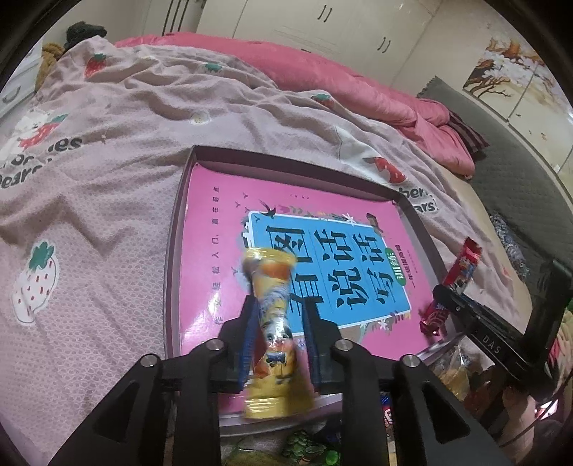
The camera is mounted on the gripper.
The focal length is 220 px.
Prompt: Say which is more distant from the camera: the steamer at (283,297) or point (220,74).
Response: No steamer in view.

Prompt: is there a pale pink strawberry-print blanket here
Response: Yep.

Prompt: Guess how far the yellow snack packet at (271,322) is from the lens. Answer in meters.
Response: 0.115 metres.

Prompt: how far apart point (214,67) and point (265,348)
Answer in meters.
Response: 0.486 metres.

